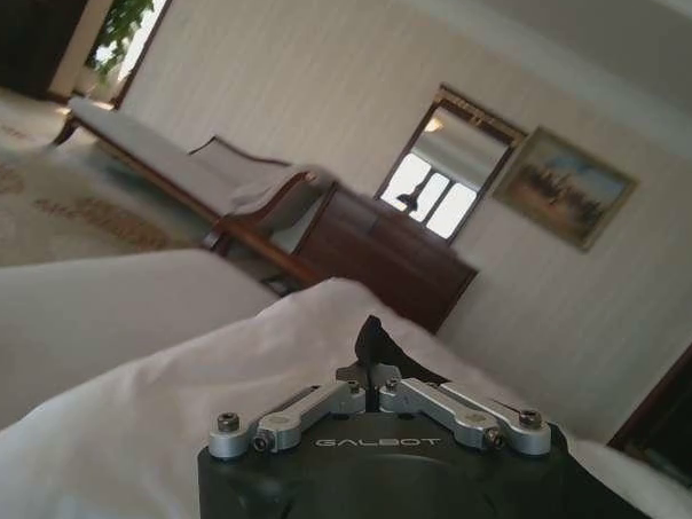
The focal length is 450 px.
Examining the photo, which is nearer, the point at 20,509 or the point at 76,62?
the point at 20,509

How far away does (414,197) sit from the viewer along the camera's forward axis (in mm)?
3336

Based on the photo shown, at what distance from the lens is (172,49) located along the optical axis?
11.760 ft

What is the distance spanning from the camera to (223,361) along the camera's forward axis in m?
0.633

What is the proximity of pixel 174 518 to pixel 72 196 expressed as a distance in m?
2.560

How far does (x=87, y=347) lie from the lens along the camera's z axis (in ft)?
2.593

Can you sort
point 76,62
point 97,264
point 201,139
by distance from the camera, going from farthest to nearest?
point 76,62 → point 201,139 → point 97,264

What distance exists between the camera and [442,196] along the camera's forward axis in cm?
330.2

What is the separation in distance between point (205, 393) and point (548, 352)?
10.528 feet

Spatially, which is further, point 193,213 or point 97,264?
point 193,213

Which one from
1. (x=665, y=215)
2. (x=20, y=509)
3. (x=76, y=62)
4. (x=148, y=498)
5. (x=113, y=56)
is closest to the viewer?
(x=20, y=509)

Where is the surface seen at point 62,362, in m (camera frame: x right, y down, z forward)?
(-0.463, 0.169, 0.724)

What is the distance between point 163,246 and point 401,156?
1761 millimetres

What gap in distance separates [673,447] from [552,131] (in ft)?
7.280

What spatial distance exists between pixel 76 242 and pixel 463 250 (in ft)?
8.045

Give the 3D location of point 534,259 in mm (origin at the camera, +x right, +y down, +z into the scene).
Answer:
(1341, 0, 3239)

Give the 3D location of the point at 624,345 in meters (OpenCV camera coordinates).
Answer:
(1.952, 0.602, 3.163)

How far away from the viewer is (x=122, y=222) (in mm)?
2544

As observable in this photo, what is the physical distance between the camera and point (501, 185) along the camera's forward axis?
3.241m

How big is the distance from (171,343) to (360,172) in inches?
103.98

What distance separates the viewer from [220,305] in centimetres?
126.2

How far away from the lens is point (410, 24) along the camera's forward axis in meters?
3.276

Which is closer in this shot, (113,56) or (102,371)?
(102,371)
